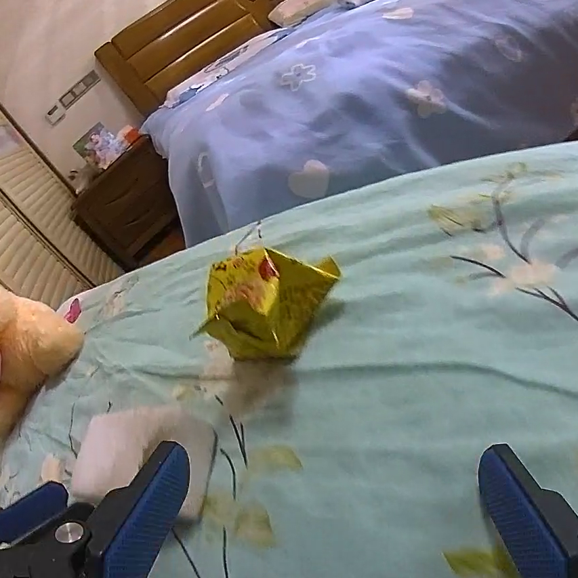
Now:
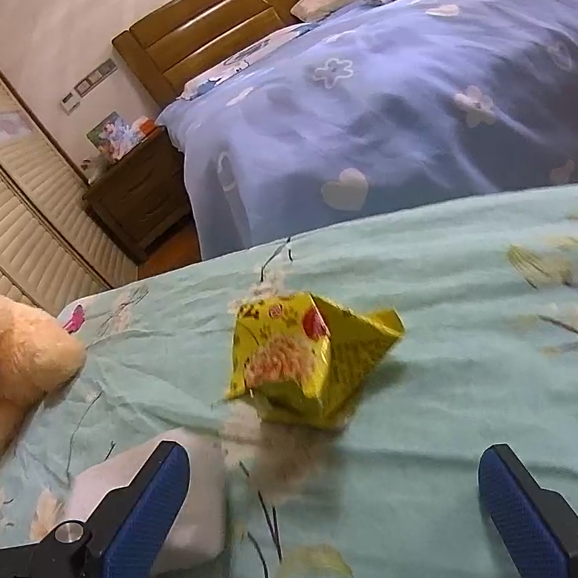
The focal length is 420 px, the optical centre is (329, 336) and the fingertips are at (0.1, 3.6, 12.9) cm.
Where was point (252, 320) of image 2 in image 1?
[221, 272]
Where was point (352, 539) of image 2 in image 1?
[302, 438]
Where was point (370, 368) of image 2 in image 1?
[315, 307]
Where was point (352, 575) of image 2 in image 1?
[301, 466]
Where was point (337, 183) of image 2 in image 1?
[302, 173]
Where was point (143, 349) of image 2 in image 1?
[136, 325]
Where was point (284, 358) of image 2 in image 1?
[243, 294]
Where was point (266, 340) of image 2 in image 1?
[232, 285]
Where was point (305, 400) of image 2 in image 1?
[259, 321]
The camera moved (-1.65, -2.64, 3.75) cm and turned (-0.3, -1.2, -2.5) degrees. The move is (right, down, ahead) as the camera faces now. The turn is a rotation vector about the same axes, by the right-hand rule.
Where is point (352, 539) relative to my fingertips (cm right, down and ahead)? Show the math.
Same point in image 1: (302, 438)
Lens distortion: too large to triangulate
Depth ~ 12.1 cm
Right of the camera ~ 0.7 cm
Down from the camera ~ 6.4 cm
From the fingertips = (right, down, depth) - fingertips = (0.7, 6.4, 12.1) - (0.1, 3.6, 12.9) = (0.6, 2.8, -0.8) cm
Between the fingers? no
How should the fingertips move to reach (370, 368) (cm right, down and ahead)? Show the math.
Same point in image 1: (315, 307)
Lens distortion: small
With the camera's turn undone = (315, 307) rotated by (0.3, 1.2, 2.5) degrees = (325, 304)
Disparity in y = 304 - 368 = -64 px
Pixels from centre = 304 - 336 = -32 px
Depth = (focal length * move down - pixels from centre * move ahead) / disparity = (420 * (-2.64) - (-32) * 3.75) / (-64) = (-1108.8 - (-120)) / (-64) = -988.8 / (-64) = 15.4 cm
Right of the camera = (x - centre x) * depth / focal length = (370 - 329) * 15.4 / 420 = 1.5 cm
Down from the camera = (y - centre y) * depth / focal length = (368 - 336) * 15.4 / 420 = 1.2 cm
From the fingertips = (right, down, depth) - fingertips = (1.5, 1.2, 15.4) - (0.1, 3.6, 12.9) = (1.4, -2.4, 2.5) cm
Between the fingers? no
